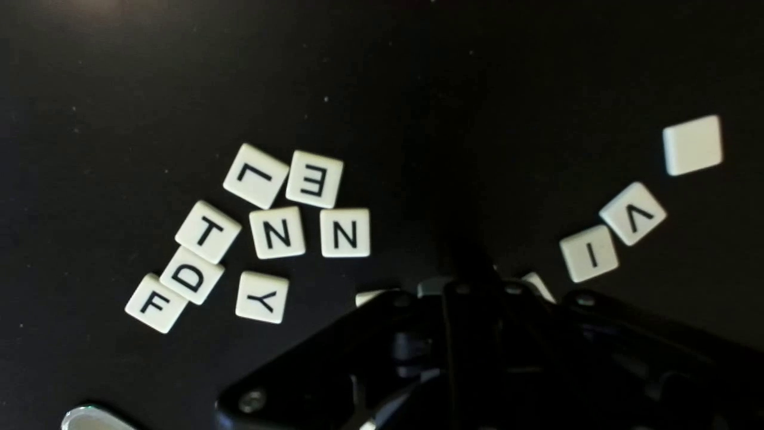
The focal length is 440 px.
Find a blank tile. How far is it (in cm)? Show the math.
Location: (692, 146)
Edges: (664, 152), (721, 138)
Apparent size = √((721 - 664)² + (152 - 138)²) = 59 px
Real size ≈ 2.1 cm
Depth = focal length × real size / apparent size = 440 × 2.1 / 59 = 15.7 cm
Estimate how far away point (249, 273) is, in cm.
17.2
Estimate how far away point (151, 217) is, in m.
0.165
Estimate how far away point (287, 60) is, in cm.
15.1
